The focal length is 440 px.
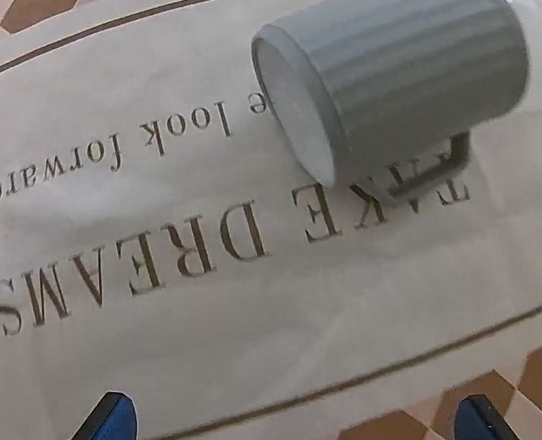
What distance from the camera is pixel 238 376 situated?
210 millimetres

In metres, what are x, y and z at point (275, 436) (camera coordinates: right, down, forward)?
(0.001, 0.111, 0.207)

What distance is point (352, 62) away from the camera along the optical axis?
151 mm

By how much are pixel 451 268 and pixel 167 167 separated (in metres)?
0.160

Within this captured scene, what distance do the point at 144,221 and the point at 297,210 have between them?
0.254ft

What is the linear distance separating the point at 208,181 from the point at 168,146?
0.029m

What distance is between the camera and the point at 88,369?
205 millimetres

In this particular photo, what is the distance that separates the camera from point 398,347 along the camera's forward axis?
21.8 centimetres

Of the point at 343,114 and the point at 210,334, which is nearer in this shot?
the point at 343,114

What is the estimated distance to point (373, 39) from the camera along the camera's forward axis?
15.2 centimetres

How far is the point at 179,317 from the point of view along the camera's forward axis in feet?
0.697

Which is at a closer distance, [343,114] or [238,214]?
[343,114]

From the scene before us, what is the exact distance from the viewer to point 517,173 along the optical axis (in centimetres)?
23.7

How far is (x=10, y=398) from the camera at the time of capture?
0.651ft

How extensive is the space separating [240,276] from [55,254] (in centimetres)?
9.9

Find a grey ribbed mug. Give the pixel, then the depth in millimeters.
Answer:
(398, 58), 152 millimeters

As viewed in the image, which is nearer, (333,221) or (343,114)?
(343,114)

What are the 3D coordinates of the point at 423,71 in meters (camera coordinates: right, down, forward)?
(0.056, -0.058, 0.154)
